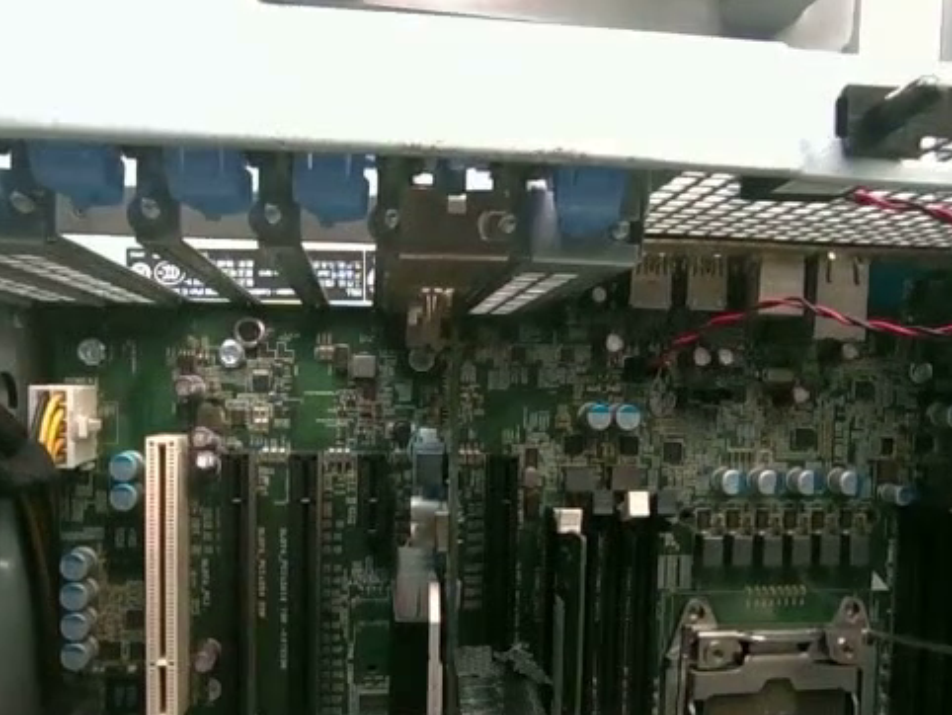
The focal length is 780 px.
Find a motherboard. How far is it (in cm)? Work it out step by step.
Pixel: (591, 510)
Opposite edges: (61, 539), (896, 517)
Apparent span = √((896 − 61)² + (539 − 517)²) = 835 px
Actual span ≈ 27.3 cm
Depth = focal length × actual span / apparent span = 780 × 27.3 / 835 = 25.5 cm
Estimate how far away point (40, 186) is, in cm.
12.6
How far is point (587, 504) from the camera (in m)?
0.24
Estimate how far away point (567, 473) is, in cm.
24.8
